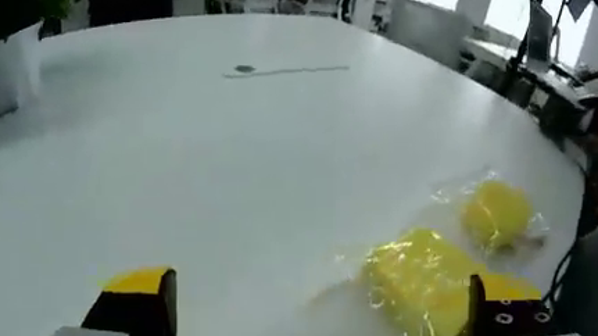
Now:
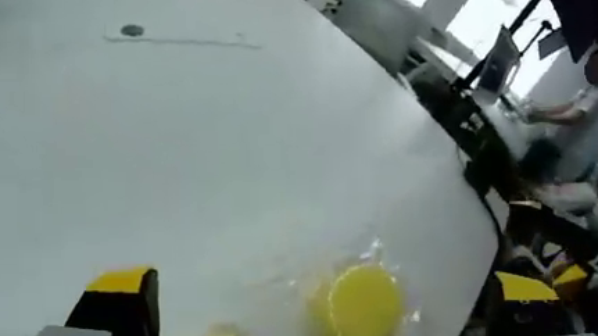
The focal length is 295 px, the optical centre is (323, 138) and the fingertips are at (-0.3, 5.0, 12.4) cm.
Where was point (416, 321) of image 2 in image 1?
[541, 219]
